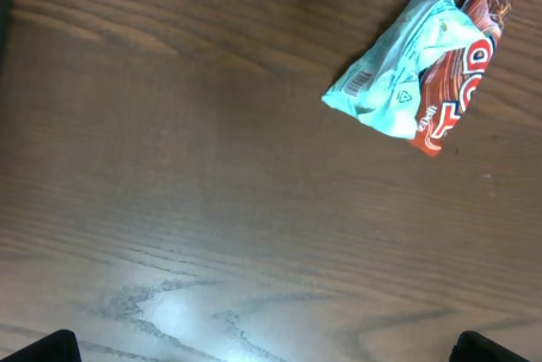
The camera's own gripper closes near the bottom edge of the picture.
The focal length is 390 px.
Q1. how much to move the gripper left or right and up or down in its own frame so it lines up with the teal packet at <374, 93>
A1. right by 8.3 cm, then up by 2.6 cm

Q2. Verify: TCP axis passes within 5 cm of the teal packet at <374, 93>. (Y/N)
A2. N

